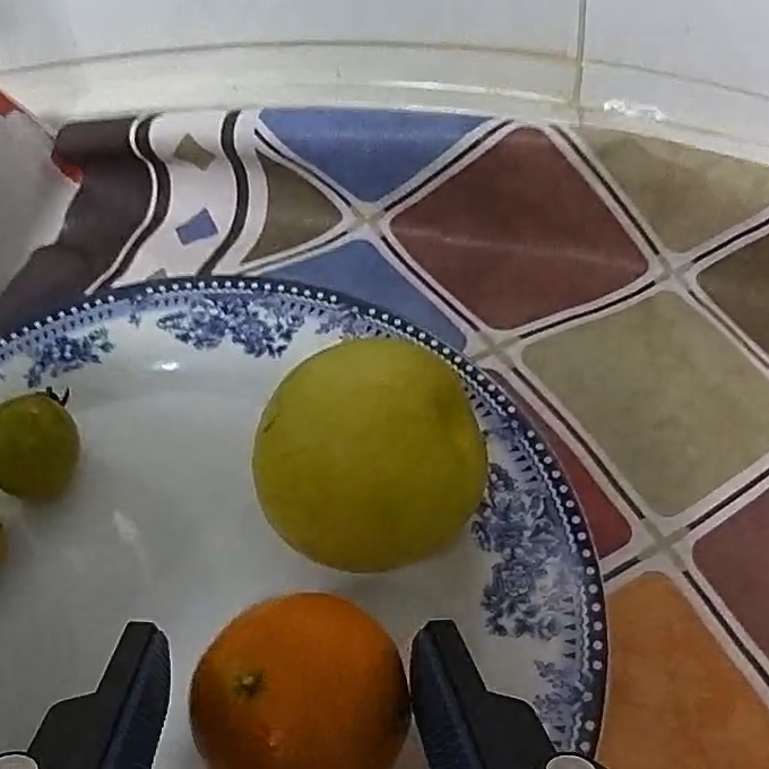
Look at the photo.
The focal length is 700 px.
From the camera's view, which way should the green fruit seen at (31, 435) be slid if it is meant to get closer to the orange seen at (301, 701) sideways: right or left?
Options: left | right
right
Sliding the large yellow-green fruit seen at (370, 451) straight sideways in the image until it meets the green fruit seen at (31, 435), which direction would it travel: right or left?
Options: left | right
left
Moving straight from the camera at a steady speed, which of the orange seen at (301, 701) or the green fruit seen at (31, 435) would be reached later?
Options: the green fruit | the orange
the green fruit
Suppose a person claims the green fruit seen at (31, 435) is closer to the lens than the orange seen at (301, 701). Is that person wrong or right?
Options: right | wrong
wrong
